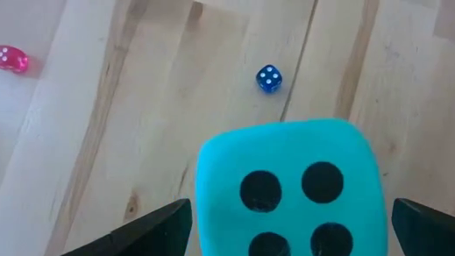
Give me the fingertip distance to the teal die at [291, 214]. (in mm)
2 mm
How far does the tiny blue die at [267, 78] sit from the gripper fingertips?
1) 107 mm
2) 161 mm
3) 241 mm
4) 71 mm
1)
